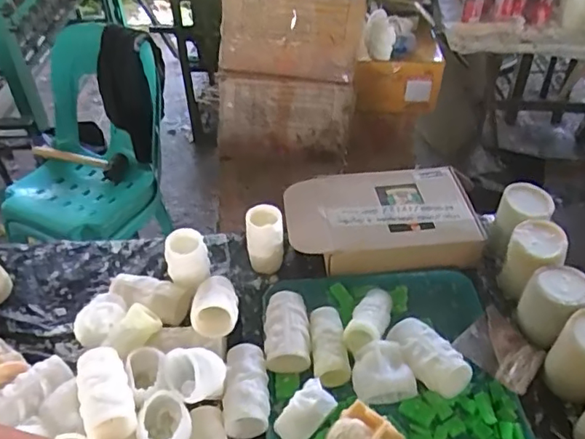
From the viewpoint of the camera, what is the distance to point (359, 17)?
4.523ft

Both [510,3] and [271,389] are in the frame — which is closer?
[271,389]

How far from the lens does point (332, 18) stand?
4.519 ft

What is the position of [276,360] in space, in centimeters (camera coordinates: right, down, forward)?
(-2.3, 19.9, 77.5)

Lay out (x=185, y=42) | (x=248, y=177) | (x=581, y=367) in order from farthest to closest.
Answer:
(x=185, y=42)
(x=248, y=177)
(x=581, y=367)

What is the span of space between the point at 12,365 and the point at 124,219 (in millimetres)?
783

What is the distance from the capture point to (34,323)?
34.14 inches

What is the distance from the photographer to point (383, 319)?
2.650 feet

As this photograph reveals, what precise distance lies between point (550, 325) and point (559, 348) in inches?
1.45

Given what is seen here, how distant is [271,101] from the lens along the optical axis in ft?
4.732

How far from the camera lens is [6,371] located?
0.756 metres

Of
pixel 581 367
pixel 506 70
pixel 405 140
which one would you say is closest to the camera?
pixel 581 367

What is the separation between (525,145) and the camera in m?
2.360

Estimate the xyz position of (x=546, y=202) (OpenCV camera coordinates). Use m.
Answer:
(0.425, -0.029, 0.919)

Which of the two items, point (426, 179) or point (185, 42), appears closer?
point (426, 179)

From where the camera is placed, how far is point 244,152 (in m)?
1.557

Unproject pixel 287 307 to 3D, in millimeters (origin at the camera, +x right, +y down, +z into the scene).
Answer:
(-8, 132, 824)

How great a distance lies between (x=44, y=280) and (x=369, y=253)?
1.782 ft

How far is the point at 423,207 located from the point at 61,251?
24.89 inches

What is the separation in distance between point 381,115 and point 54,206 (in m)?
0.979

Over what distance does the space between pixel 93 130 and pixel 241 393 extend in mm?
1433

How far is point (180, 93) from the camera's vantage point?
108.57 inches

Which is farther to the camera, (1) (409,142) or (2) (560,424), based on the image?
(1) (409,142)
